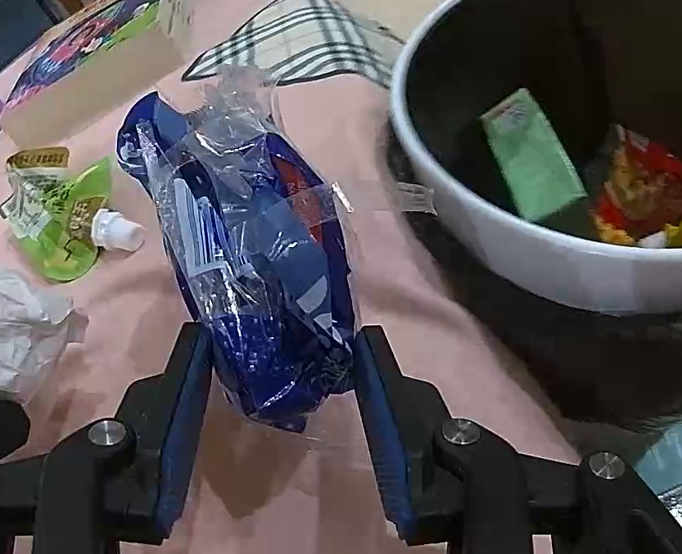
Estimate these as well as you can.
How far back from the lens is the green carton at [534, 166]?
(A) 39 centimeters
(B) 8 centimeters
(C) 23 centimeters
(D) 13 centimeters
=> (C) 23 centimeters
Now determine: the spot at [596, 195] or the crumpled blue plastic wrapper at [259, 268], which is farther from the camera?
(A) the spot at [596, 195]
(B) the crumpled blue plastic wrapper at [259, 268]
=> (A) the spot at [596, 195]
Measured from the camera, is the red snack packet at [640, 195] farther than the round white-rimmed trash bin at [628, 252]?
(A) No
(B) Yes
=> (B) Yes
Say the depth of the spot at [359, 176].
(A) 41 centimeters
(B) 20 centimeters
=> (B) 20 centimeters
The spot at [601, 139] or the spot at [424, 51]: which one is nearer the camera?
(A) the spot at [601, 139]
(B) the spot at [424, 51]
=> (B) the spot at [424, 51]
